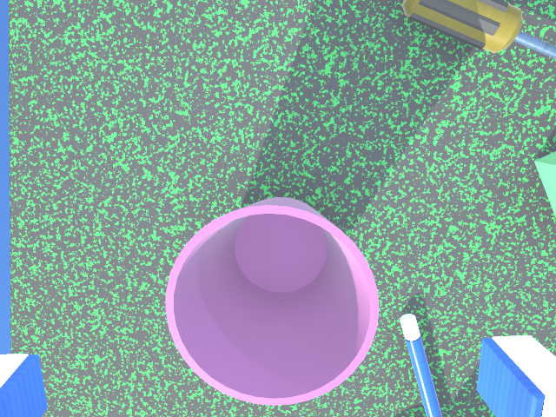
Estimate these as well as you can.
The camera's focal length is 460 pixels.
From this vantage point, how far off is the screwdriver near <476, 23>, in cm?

19.7 cm

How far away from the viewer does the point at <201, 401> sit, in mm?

265 mm

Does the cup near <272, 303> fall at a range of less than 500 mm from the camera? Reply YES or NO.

YES

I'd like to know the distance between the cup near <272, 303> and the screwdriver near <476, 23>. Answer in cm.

16.0 cm

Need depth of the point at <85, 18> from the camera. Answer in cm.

22.5 cm

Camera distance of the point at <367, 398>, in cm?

25.9 cm

